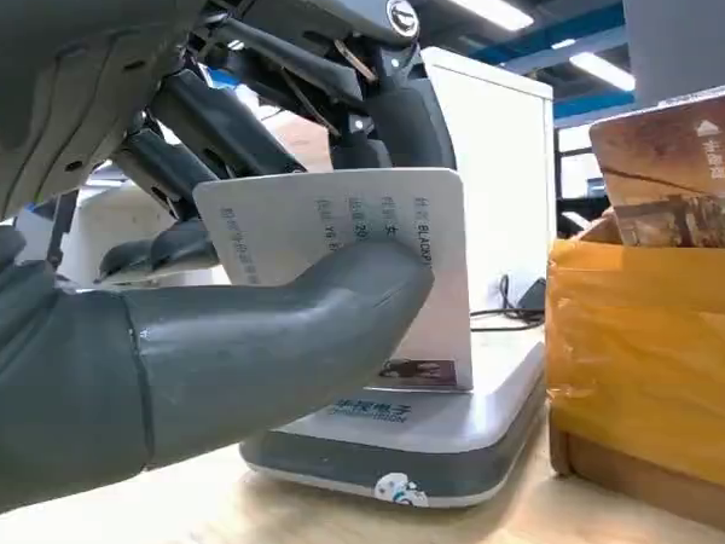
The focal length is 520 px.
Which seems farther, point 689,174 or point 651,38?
point 651,38

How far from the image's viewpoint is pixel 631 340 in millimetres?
133

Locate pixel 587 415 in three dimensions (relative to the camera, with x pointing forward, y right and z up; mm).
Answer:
(144, 64, -41)

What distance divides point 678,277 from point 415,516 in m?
0.094

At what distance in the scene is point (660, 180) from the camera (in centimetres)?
12.3

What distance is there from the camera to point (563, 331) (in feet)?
0.485

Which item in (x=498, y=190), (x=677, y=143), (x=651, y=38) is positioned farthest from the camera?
(x=498, y=190)

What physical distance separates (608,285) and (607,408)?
0.112 ft

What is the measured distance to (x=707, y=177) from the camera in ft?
0.376

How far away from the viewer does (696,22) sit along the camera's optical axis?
0.870ft

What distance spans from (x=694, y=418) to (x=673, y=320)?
2.5cm

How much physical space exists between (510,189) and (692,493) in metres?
0.388

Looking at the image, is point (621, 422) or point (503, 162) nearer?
point (621, 422)

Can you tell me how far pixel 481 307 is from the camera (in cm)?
45.7

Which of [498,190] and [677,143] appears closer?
[677,143]

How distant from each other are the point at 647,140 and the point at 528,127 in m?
0.411

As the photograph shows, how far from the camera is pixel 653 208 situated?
12.8cm

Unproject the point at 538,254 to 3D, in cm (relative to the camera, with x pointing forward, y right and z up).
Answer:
(50.7, 17.5, 1.7)

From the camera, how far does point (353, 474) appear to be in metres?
0.145

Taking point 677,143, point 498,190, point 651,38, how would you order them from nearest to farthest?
point 677,143 < point 651,38 < point 498,190

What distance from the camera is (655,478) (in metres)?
0.132

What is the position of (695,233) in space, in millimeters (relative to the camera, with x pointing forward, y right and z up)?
(124, 83, 9)

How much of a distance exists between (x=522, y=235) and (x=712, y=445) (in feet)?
1.276
